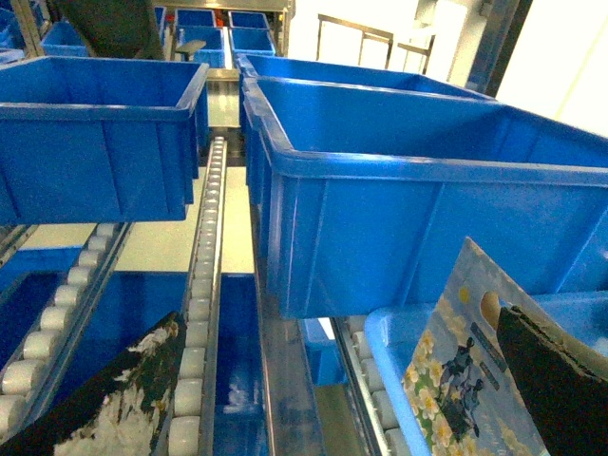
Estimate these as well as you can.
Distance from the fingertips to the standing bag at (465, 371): 19.6 cm.
